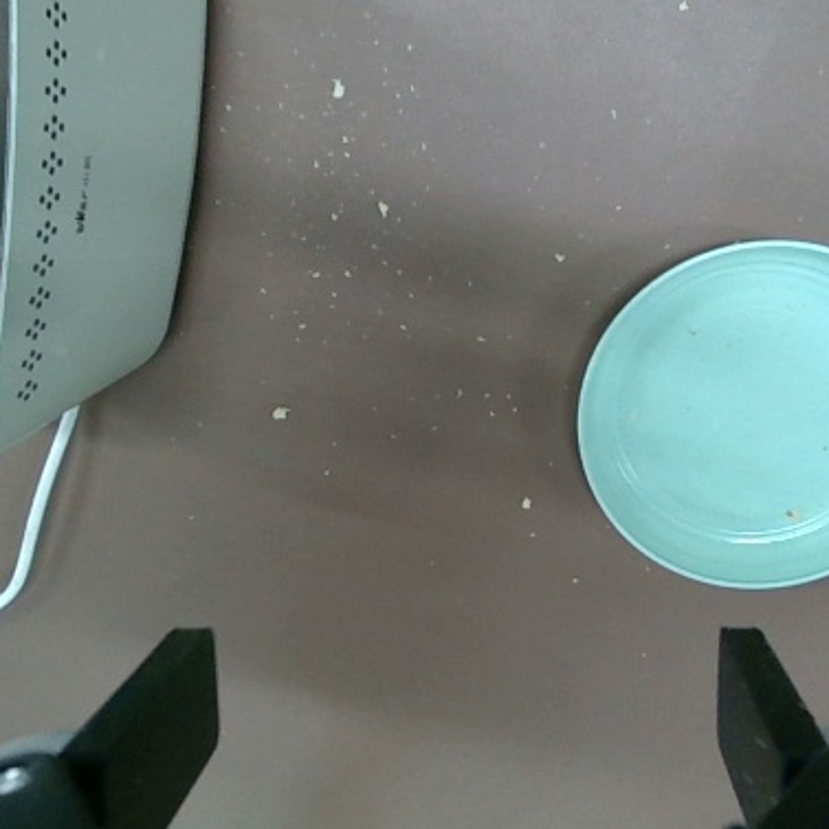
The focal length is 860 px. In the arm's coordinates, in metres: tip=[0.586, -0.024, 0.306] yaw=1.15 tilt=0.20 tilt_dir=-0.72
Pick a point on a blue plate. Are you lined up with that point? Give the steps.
Blue plate: pixel (768, 390)
Going straight down, the gripper lands at: (538, 279)
Offset right in the image ≈ 0.126 m
Offset up in the image ≈ -0.063 m
Image right, in the arm's axes = (cos(yaw), sin(yaw)) = (cos(1.15), sin(1.15)) = (0.408, 0.913)
Image up, in the arm's axes = (-sin(yaw), cos(yaw)) = (-0.913, 0.408)
Move = offset right × image right + offset up × image up = 0.126 × (0.408, 0.913) + (-0.063) × (-0.913, 0.408) = (0.109, 0.089) m
Target = tip + move = (0.586, -0.024) + (0.109, 0.089) = (0.695, 0.065) m
Distance to move = √(0.109² + 0.089²) = 0.141 m
Lined up (within 0.02 m)? 0.141 ≥ 0.02, so no
